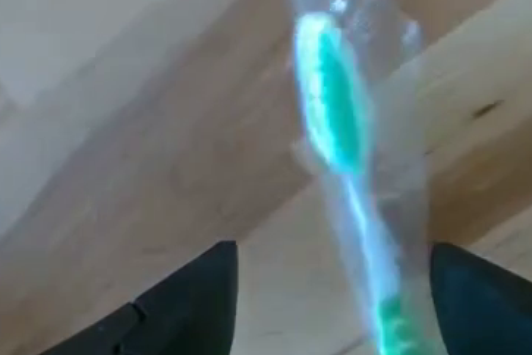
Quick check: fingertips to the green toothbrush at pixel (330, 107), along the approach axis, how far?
0.6 cm
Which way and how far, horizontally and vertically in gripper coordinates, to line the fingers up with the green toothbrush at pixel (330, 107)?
Left: 0.1 cm / up: 3.6 cm
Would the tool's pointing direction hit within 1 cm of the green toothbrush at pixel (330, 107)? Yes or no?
No
